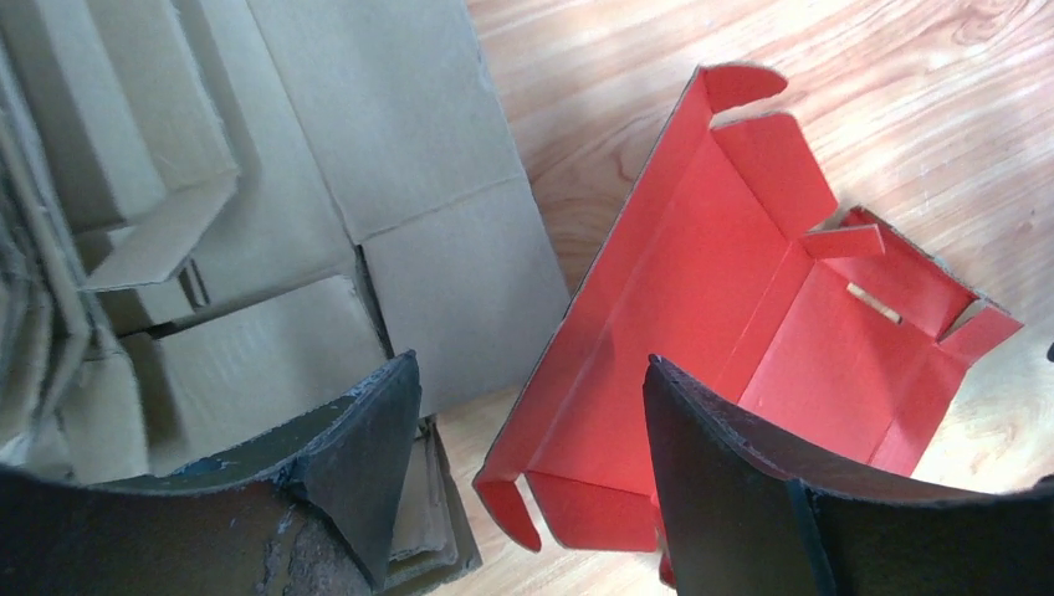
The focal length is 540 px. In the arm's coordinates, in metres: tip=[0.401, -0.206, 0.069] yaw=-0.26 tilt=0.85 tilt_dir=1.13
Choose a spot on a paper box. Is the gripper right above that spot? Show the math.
Paper box: pixel (807, 316)
Spot straight below the gripper: (529, 364)
Gap right in the picture ≈ 0.133 m
Gap up in the picture ≈ 0.009 m
Picture right, in the arm's axes = (cos(yaw), sin(yaw)) = (cos(-0.26), sin(-0.26)) = (0.966, -0.257)
Picture up, in the arm's axes = (-sin(yaw), cos(yaw)) = (0.257, 0.966)
Move = gap right · picture right + gap up · picture up = 0.133 · (0.966, -0.257) + 0.009 · (0.257, 0.966) = (0.131, -0.025) m
Target = tip + move = (0.401, -0.206) + (0.131, -0.025) = (0.532, -0.231) m
Distance to move = √(0.131² + (-0.025)²) = 0.133 m
Lined up (within 0.02 m)? 0.133 ≥ 0.02, so no
